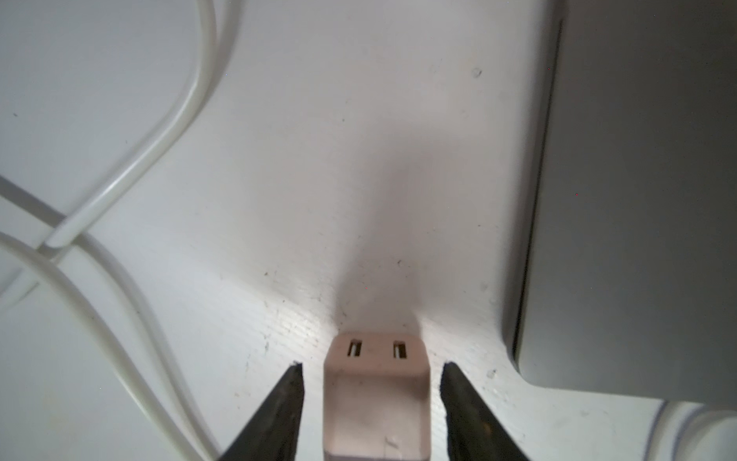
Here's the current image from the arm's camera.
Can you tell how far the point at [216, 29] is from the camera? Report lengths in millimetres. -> 104 millimetres
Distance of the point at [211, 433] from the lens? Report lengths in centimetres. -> 13.3 centimetres
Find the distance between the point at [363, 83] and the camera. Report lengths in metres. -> 0.103 metres
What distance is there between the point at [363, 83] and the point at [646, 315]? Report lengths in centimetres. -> 13.5 centimetres
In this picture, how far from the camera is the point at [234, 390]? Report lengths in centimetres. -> 12.8 centimetres
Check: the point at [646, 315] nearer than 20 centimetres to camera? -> yes
